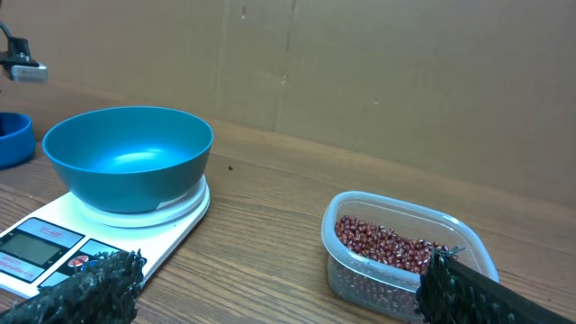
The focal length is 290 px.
Operator: Which way should the gripper move sideways to bump into the display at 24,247, left or right, from the camera's view? Return JSON.
Robot: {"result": "left"}
Operator: Which side of centre, left or right, is the only one the part of the white scale at 52,242 is absent from? Return JSON.
Robot: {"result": "right"}
Operator: After a vertical flip (top swapped with bottom), which half of the image would the display be in, right or left? Return JSON.
Robot: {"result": "left"}
